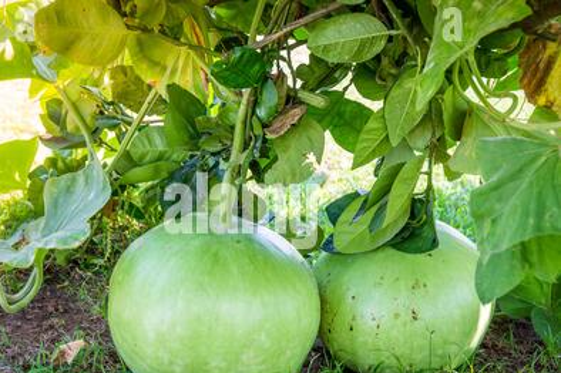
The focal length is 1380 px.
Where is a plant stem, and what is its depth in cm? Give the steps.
Position in the image: (134, 127)
Edge pixels: (108, 174), (155, 90)
Span in the image = √((155 - 108)² + (174 - 90)²) = 96 px
True span ≈ 11.1 cm
Distance = focal length × true span / span in the image = 1380 × 11.1 / 96 = 159.6 cm
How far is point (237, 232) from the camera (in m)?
1.49
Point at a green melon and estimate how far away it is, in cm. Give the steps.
Position in the image: (212, 311)
Edge pixels: (108, 302), (319, 318)
Span in the image = √((319 - 108)² + (318 - 302)²) = 212 px
True span ≈ 22.0 cm
Distance = focal length × true span / span in the image = 1380 × 22.0 / 212 = 143.2 cm
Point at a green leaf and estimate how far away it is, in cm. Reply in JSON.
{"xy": [46, 228], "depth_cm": 139.1}
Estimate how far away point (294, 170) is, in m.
1.50
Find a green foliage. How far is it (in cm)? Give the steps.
Position in the image: (348, 37)
Edge pixels: (308, 41), (389, 33)
Span in the image = √((389 - 308)² + (41 - 33)²) = 81 px
True span ≈ 8.4 cm
Distance = focal length × true span / span in the image = 1380 × 8.4 / 81 = 143.1 cm
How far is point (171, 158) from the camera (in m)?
1.60
